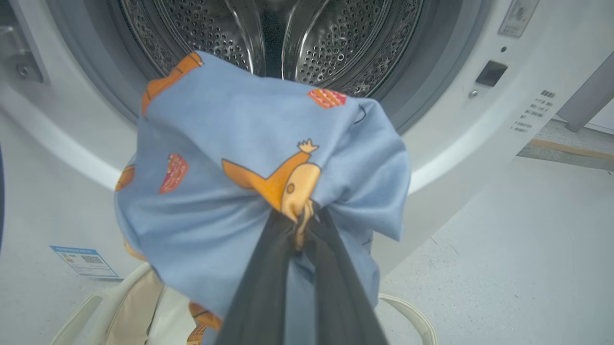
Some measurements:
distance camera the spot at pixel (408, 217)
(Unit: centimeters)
35.5 centimeters.
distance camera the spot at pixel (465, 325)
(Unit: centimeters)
52.7 centimeters.
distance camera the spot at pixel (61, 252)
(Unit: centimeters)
37.4 centimeters.
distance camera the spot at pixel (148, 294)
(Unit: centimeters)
32.4 centimeters.
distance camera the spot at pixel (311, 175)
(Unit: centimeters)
8.5 centimeters.
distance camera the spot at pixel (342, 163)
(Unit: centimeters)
9.2 centimeters.
